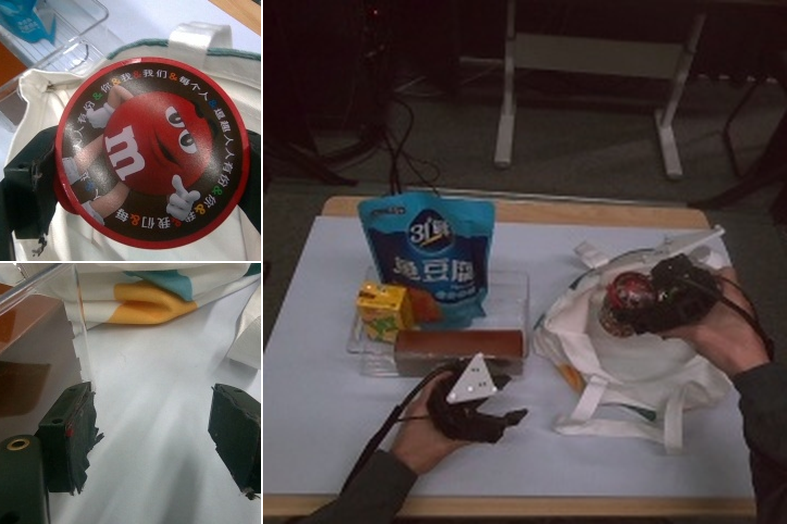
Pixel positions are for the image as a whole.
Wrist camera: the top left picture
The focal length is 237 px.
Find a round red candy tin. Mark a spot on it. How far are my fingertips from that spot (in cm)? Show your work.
Where the fingertips would meet: pixel (140, 144), depth ≈ 11.2 cm
Round red candy tin: pixel (152, 149), depth ≈ 8.2 cm
Forward = object depth − fingertip depth = 8.2 − 11.2 = -3.0 cm
Right of the fingertips ≈ 0.2 cm
Down from the fingertips ≈ 0.0 cm
Straight-line distance = √(forward² + right² + down²) = √((-3.0)² + 0.2² + 0.0²) = 3.0 cm
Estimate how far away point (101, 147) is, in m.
0.082
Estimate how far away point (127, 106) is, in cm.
8.4
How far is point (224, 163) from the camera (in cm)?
8.1
